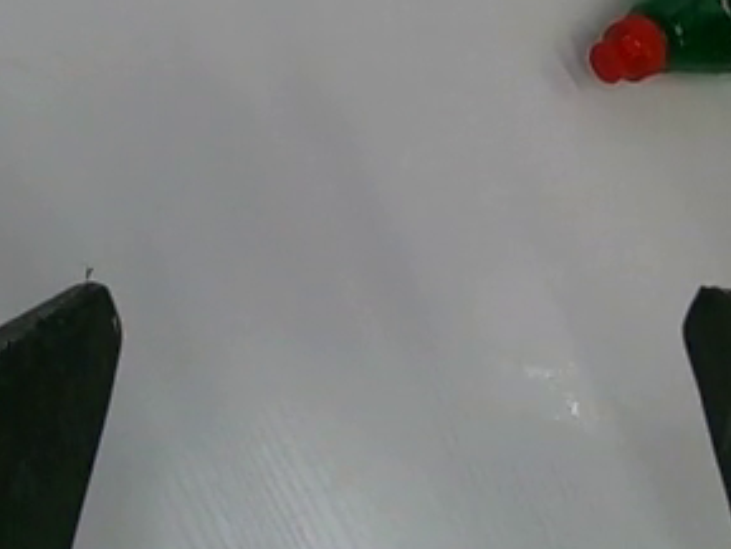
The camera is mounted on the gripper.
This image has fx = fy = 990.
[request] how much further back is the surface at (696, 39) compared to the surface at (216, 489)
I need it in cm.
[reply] approx. 7.3 cm
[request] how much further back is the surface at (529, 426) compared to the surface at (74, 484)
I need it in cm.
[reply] approx. 27.8 cm
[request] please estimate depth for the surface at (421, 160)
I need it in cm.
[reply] approx. 42.6 cm
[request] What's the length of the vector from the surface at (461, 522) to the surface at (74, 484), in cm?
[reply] approx. 27.9 cm
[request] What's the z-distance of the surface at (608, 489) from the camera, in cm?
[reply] approx. 41.9 cm
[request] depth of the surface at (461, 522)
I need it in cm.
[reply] approx. 39.7 cm
